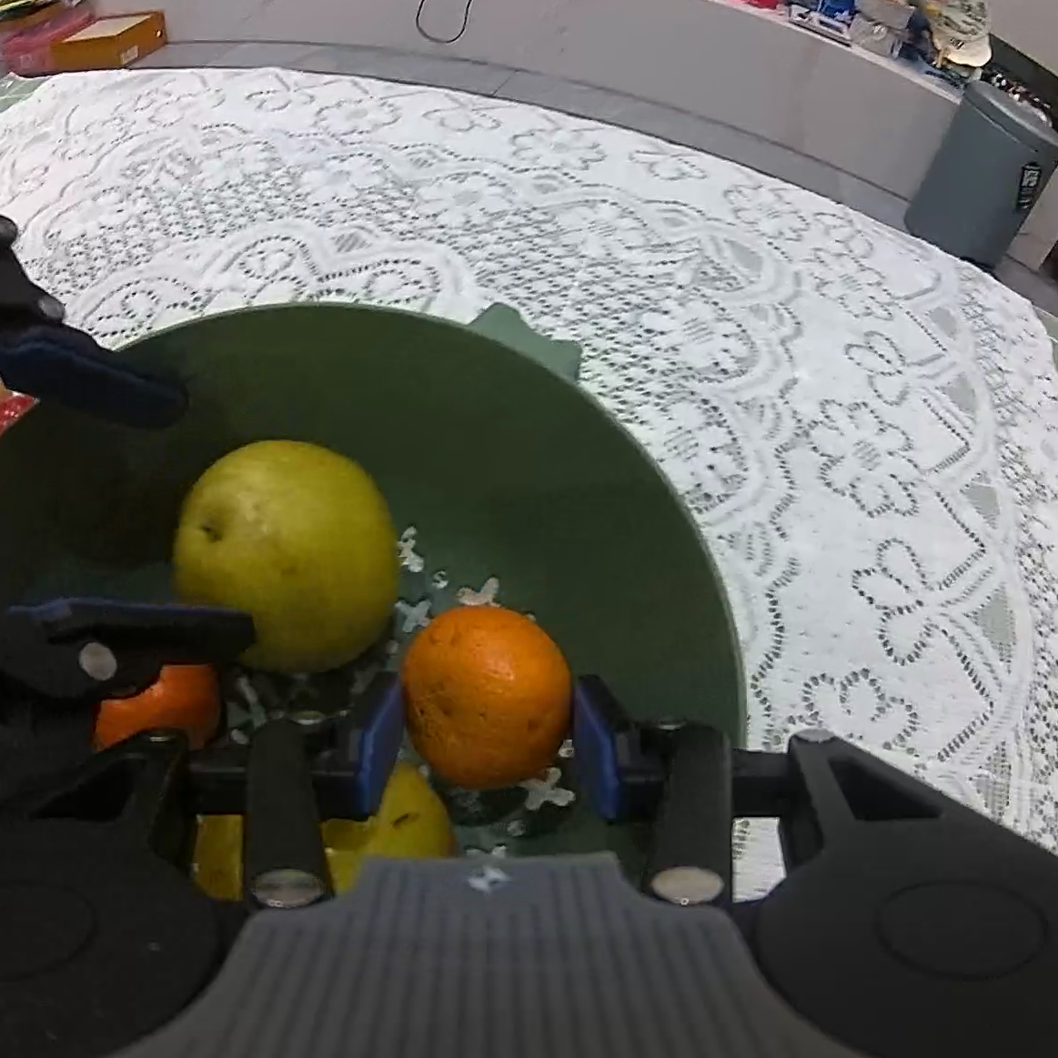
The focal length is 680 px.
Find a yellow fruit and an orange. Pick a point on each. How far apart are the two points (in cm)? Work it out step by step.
Yellow fruit: pixel (284, 535), depth ≈ 15.6 cm
Orange: pixel (487, 682), depth ≈ 14.2 cm
Gap in the image plane ≈ 5.7 cm
Depth gap = 15.6 - 14.2 = 1.4 cm
Total distance = sqrt(gap in the image plane^2 + depth gap^2) = sqrt(5.7^2 + 1.4^2) = 5.9 cm
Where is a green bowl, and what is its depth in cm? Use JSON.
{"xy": [507, 469], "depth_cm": 18.7}
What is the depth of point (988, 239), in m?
1.06
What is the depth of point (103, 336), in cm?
27.4
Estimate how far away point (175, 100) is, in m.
0.41
